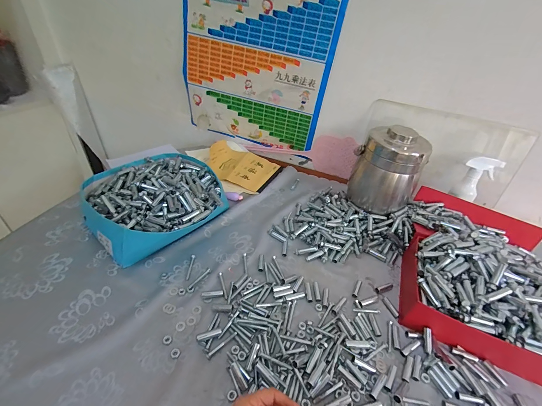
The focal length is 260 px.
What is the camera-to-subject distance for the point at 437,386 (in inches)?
15.84

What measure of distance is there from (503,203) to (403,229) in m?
0.33

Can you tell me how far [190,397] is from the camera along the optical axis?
363mm

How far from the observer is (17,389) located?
1.143 ft

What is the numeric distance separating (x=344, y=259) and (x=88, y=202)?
570mm

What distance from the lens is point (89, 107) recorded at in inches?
45.87

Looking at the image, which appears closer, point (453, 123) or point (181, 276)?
point (181, 276)

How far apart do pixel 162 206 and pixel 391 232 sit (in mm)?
539

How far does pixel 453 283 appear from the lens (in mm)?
453

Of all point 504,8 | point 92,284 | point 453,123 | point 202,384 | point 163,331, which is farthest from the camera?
point 453,123

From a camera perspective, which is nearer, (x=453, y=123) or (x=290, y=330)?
(x=290, y=330)

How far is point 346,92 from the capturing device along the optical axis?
0.72 metres

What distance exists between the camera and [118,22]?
1.09 m

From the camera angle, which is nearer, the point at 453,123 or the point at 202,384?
the point at 202,384

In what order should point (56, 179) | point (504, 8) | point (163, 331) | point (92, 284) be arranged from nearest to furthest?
point (163, 331) → point (92, 284) → point (504, 8) → point (56, 179)

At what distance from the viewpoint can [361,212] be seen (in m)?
0.67

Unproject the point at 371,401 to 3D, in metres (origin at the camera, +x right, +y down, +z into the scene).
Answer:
(0.146, 0.290, 0.377)

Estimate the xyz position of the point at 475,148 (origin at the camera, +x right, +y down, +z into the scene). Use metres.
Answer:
(0.561, -0.148, 0.700)

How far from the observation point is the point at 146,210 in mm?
545

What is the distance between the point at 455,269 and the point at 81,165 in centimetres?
147.0

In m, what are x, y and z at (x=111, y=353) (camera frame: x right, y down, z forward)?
(-0.242, 0.230, 0.396)

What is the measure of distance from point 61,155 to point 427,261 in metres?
1.42

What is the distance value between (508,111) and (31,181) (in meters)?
1.65
